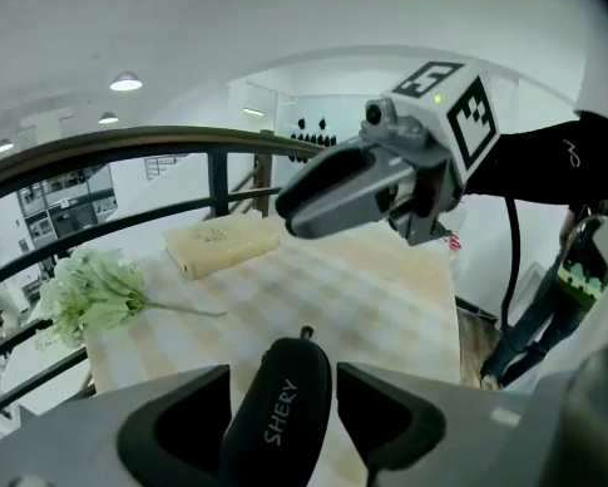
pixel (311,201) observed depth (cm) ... 14.3
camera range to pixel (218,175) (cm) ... 58.4
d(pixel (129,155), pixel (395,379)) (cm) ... 59.9
